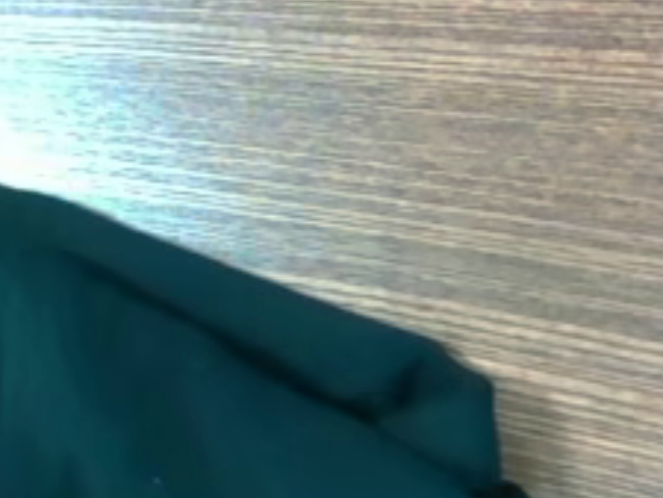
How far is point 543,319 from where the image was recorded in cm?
24.3

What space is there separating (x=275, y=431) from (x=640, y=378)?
0.086 m

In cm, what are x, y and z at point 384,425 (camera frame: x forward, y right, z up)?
(23.9, 1.2, -4.4)

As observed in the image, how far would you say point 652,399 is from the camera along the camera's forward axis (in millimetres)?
236

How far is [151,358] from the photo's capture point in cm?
24.6

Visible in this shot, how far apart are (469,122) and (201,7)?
0.267 ft

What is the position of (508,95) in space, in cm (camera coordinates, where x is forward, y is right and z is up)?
(25.4, 4.2, 3.7)

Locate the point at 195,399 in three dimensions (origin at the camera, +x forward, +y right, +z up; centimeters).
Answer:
(24.2, -3.5, -3.9)

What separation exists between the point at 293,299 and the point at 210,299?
0.022m

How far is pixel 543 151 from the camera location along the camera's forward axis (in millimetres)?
250

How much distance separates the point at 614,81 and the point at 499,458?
94mm

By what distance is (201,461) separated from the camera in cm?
23.8

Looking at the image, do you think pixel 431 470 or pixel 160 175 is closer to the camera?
pixel 431 470

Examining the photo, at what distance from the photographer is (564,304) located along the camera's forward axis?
24.3cm

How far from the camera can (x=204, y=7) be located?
0.898ft

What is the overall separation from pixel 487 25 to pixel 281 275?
3.18 inches

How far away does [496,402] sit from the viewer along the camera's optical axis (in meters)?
0.242

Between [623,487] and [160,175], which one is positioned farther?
[160,175]

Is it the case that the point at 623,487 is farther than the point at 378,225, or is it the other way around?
the point at 378,225

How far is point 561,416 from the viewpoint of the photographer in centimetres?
23.9

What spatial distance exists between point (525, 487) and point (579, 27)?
11.2 cm
